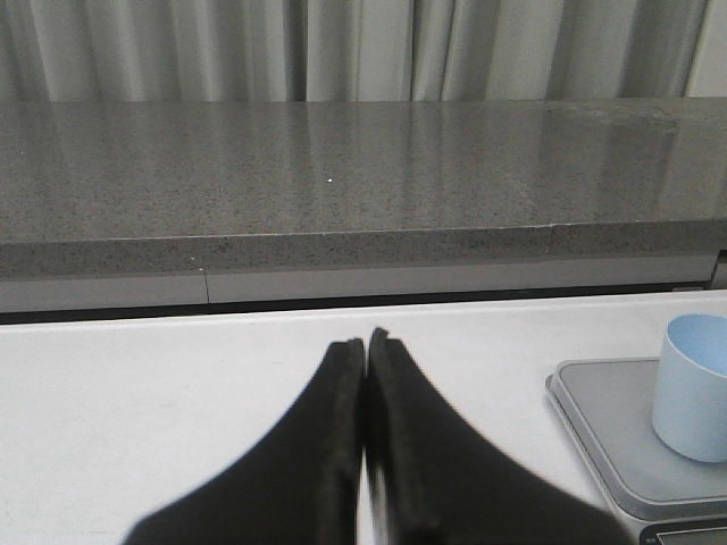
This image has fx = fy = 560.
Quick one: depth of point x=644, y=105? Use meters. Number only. 1.153
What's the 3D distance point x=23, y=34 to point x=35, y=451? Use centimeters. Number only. 91.5
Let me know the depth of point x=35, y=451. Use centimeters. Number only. 43.8
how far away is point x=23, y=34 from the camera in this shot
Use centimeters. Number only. 105.2
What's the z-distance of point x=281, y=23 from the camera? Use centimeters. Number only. 105.8
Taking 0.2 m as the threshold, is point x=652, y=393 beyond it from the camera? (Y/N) Y
